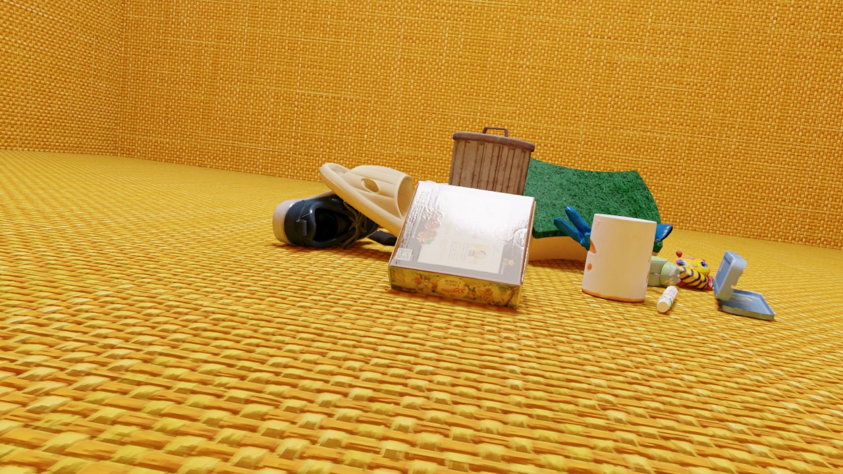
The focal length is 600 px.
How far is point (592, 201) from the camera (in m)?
1.048
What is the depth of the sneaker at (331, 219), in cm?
94.1
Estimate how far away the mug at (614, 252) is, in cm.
80.4
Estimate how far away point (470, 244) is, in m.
0.673
